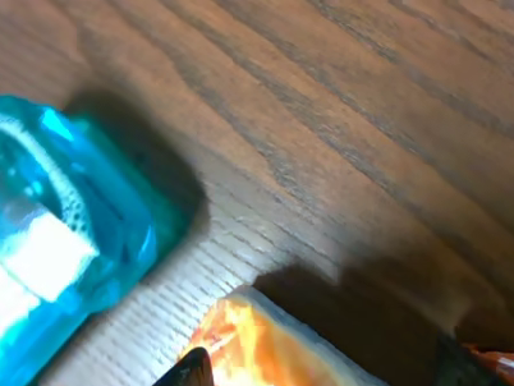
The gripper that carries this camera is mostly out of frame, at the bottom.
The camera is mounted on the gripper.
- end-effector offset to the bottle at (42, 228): 77 mm left, 22 mm up and 34 mm forward
